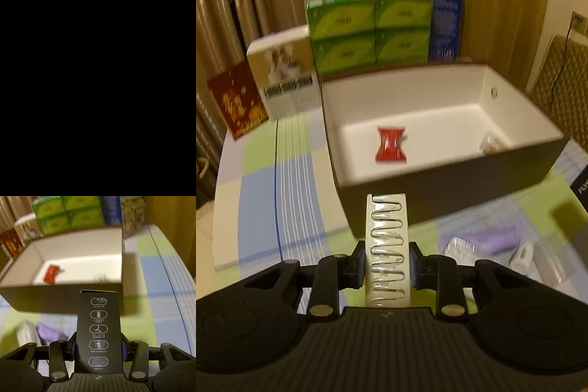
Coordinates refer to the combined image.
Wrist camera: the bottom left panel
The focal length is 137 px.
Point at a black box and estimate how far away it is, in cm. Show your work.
Location: (98, 331)
Edge pixels: (77, 331), (120, 333)
Size in pixels = sqrt((120 - 77)^2 + (333 - 331)^2) = 43 px
Real size: about 3.5 cm
Distance = focal length * real size / size in pixels = 137 * 3.5 / 43 = 11.2 cm
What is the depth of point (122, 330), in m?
0.297
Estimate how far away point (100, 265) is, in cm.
43.5
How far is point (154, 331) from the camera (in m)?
0.280
